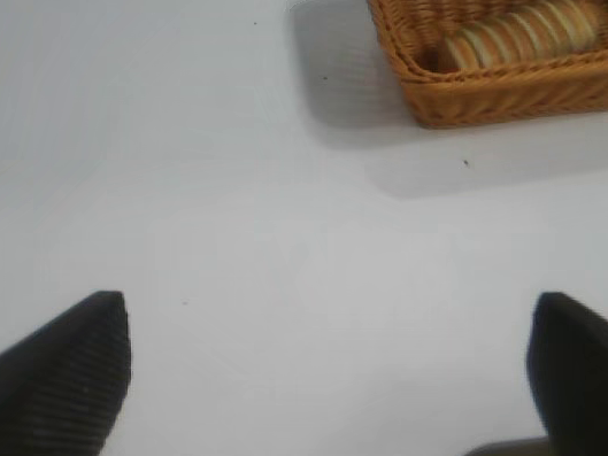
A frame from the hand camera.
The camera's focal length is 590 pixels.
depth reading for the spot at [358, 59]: 488 millimeters
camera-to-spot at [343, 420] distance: 327 millimeters
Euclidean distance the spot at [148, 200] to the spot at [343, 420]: 200 millimeters
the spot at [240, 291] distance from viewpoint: 375 millimeters
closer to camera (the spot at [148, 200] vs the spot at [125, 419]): the spot at [125, 419]
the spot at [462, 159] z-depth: 421 millimeters
